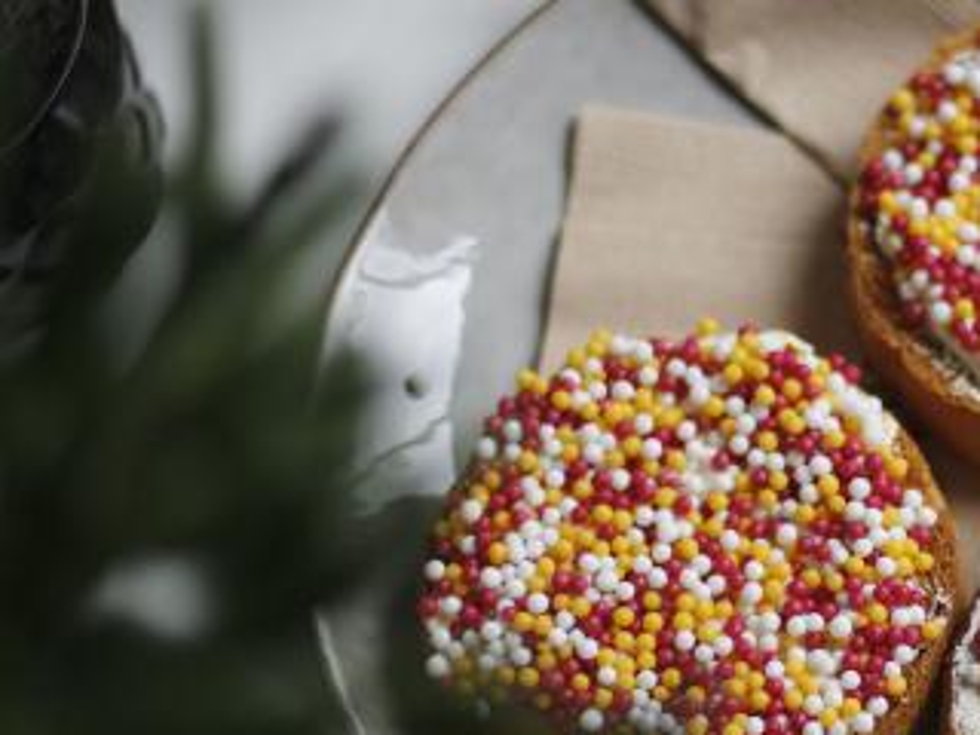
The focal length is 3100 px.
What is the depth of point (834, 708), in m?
0.54
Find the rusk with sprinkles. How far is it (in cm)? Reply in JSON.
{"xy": [696, 574], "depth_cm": 54.1}
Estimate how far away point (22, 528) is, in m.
0.32
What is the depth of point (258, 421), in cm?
32.8
